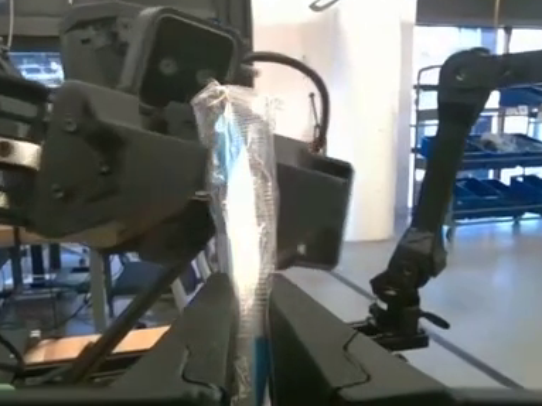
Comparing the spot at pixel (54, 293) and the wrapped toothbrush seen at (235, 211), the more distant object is the spot at pixel (54, 293).
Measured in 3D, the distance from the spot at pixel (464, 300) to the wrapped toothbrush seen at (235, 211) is three hundred fifty-two centimetres.
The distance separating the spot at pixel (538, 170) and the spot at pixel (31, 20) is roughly five hundred eleven centimetres.
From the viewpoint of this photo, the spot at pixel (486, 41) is five hundred three centimetres away.
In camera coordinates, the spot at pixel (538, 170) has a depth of five hundred twelve centimetres.
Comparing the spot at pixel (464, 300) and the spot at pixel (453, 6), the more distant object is the spot at pixel (453, 6).
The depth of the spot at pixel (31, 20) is three hundred sixty-one centimetres.
